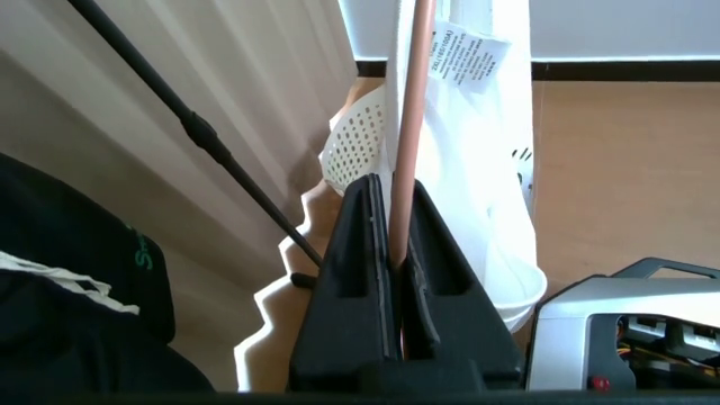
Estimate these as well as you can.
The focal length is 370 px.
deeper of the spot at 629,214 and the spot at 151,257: The spot at 629,214
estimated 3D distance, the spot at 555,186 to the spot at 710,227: 387 mm
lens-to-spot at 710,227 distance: 970 mm
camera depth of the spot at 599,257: 1022 mm
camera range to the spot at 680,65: 1163 mm
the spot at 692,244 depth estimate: 962 mm
